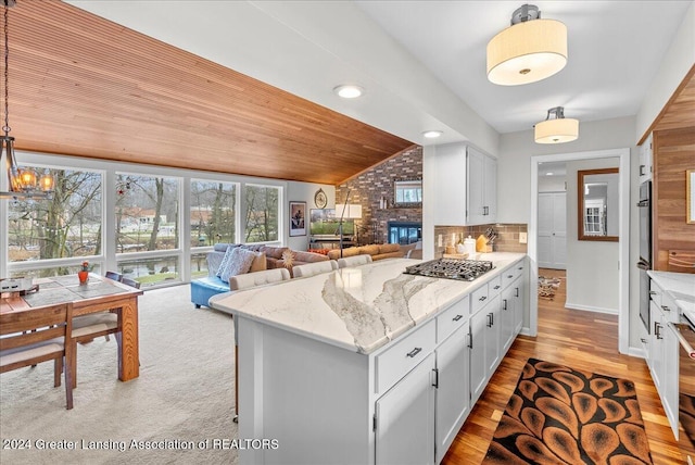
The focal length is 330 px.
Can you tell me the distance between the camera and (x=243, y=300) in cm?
179

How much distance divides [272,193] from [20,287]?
6.24 m

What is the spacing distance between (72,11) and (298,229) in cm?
678

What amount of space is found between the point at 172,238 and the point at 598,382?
7166 millimetres

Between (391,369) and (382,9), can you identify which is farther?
(382,9)

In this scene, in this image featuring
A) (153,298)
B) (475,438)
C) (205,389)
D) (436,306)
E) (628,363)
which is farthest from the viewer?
(153,298)

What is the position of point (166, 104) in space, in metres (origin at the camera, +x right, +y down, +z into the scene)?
(-2.43, -1.72, 4.42)

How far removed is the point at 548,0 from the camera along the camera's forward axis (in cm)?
168

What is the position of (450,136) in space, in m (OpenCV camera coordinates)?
(1.00, -0.94, 3.20)

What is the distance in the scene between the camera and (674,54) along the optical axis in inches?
78.2

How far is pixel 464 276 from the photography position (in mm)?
2334

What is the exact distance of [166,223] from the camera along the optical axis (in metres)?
6.77

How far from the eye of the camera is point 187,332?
13.1ft

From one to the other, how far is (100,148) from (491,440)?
6.40m

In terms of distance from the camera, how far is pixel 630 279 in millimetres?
3461

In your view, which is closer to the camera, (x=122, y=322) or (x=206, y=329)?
(x=122, y=322)

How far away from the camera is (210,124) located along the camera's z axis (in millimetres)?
5207

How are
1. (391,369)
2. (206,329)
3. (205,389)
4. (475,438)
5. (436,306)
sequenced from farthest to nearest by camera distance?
(206,329), (205,389), (475,438), (436,306), (391,369)

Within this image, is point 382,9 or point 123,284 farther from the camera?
point 123,284

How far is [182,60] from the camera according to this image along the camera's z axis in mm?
3641

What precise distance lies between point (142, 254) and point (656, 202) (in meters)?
7.48

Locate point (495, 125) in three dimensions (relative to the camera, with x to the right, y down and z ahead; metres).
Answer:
(1.75, -1.26, 3.88)

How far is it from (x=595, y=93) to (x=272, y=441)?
3638mm
